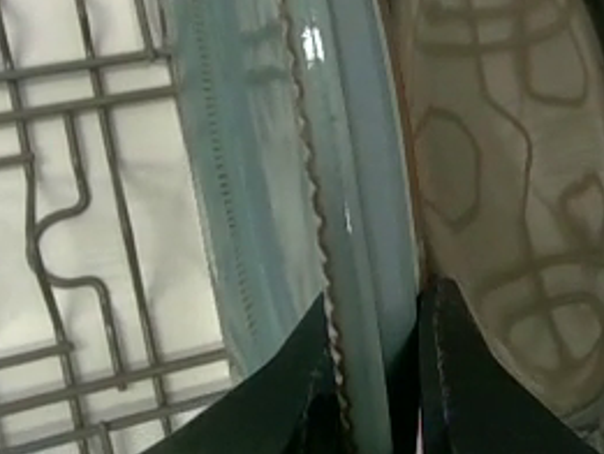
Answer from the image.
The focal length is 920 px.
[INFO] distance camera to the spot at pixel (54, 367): 13 in
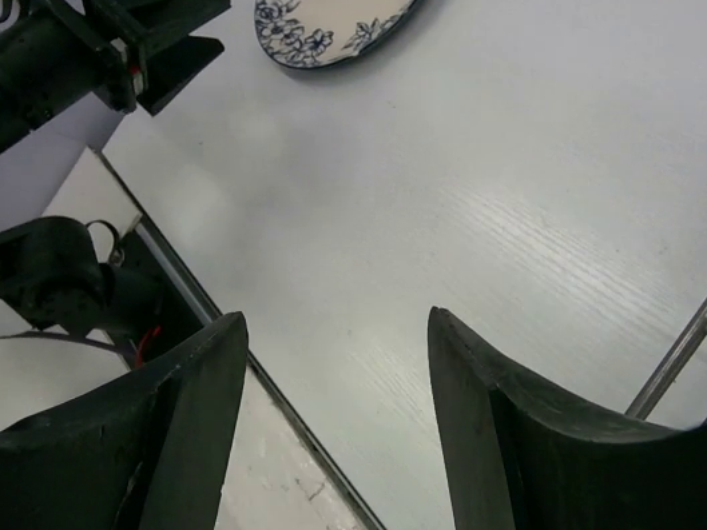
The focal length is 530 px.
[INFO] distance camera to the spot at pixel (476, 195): 15 in
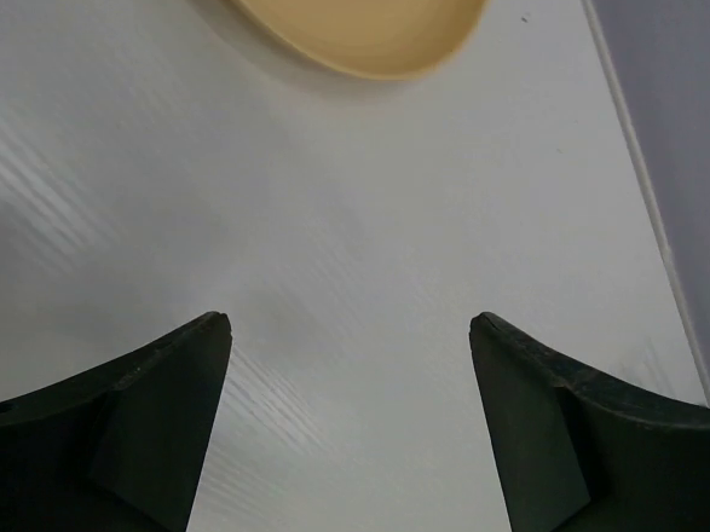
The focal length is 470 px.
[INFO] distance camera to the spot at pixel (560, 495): 3 in
